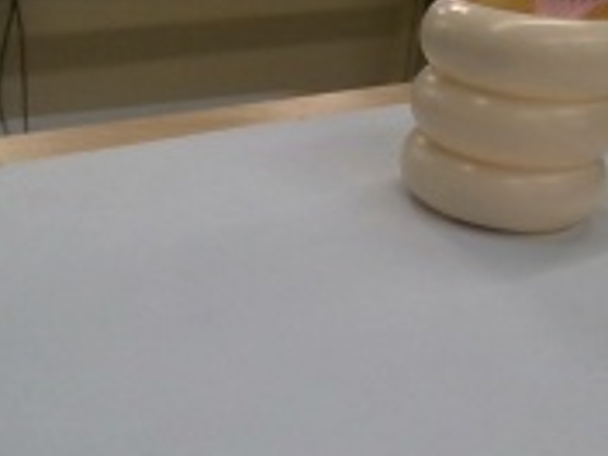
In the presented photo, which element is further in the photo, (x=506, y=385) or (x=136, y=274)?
(x=136, y=274)

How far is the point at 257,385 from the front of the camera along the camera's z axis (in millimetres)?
244

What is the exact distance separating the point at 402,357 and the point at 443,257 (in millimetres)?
87

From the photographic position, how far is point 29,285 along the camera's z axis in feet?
0.949

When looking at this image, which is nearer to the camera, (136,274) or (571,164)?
(136,274)

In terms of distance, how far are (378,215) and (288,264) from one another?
7.1cm

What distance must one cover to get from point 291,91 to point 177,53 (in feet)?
1.086

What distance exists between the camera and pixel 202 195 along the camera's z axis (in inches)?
15.08

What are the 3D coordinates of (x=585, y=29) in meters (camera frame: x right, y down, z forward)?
(0.118, -0.083, 0.331)

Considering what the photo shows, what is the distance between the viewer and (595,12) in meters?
0.379

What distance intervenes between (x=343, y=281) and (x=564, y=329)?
89mm

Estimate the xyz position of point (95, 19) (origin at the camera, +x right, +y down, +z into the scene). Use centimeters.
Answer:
(-43.5, -43.1, 156.8)

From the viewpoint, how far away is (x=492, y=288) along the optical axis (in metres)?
0.320

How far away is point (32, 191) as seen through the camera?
371 mm

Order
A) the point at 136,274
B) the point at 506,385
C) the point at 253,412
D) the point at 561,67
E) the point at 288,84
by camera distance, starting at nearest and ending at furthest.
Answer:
the point at 253,412
the point at 506,385
the point at 136,274
the point at 561,67
the point at 288,84

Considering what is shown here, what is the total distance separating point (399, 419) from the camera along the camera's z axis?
0.235 meters

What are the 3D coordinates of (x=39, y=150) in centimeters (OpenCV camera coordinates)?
(-16.1, -4.7, 45.3)

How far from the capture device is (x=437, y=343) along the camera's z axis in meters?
0.278

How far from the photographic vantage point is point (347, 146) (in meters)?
0.468

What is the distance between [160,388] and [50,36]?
4.727 feet

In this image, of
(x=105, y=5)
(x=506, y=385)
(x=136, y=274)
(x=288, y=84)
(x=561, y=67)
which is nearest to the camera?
(x=506, y=385)

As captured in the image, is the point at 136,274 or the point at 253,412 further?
the point at 136,274

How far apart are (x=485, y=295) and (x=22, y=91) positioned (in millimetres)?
1422
